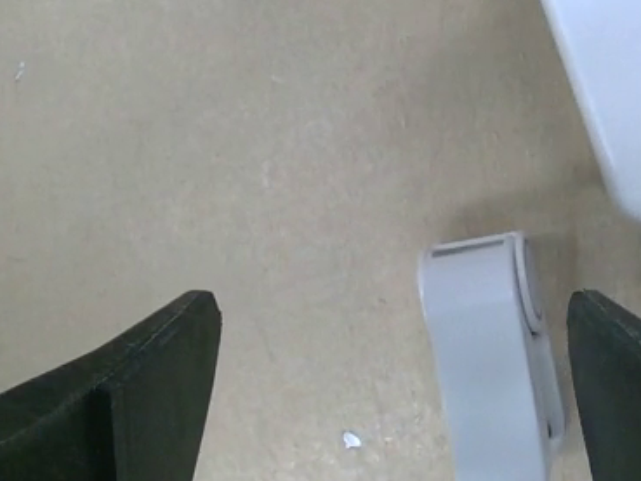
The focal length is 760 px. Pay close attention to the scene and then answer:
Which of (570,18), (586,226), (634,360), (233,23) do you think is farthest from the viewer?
(233,23)

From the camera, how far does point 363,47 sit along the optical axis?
205 millimetres

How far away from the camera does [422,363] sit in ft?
0.704

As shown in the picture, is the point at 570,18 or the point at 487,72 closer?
the point at 570,18

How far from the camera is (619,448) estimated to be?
0.112 metres

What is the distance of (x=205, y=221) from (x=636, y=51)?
13.4 centimetres

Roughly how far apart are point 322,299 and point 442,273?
5.2cm

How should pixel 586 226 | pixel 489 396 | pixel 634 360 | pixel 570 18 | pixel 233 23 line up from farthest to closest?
pixel 233 23 > pixel 586 226 > pixel 489 396 > pixel 570 18 > pixel 634 360

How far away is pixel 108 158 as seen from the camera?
238mm

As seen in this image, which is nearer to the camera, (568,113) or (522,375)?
(522,375)

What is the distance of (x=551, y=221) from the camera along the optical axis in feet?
0.642

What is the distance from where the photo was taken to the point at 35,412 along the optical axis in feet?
0.297

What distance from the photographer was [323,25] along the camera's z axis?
20.8cm

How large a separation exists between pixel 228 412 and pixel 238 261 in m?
0.048

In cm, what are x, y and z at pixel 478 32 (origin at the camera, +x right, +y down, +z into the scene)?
(4.2, -5.5, 19.4)

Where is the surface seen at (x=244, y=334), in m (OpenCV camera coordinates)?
(-0.023, 0.028, 0.232)

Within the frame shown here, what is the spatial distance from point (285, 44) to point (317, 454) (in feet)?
0.399

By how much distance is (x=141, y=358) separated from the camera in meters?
0.111

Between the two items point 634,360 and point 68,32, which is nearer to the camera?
point 634,360

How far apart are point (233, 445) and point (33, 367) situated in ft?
0.243

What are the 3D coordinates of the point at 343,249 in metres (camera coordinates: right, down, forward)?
(0.007, 0.002, 0.217)

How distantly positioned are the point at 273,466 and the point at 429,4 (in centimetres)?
14.5

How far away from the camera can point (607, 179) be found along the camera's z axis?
152 millimetres
